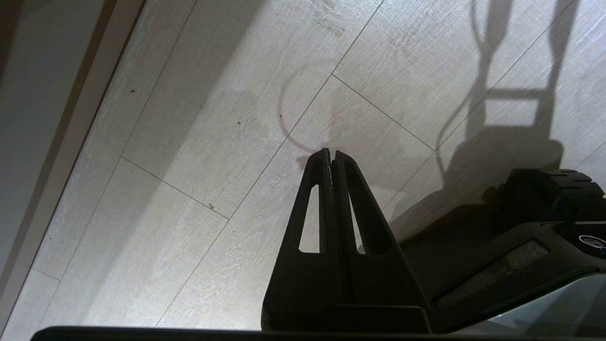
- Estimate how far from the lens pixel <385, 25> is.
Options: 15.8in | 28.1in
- 15.8in
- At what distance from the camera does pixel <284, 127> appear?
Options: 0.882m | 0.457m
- 0.457m
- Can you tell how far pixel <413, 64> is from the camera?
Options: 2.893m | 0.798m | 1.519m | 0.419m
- 0.419m
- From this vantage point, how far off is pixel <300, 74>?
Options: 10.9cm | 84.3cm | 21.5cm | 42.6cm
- 42.6cm
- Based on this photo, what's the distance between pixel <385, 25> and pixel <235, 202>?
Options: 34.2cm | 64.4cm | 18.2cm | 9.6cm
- 34.2cm
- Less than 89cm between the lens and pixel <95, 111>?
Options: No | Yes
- Yes
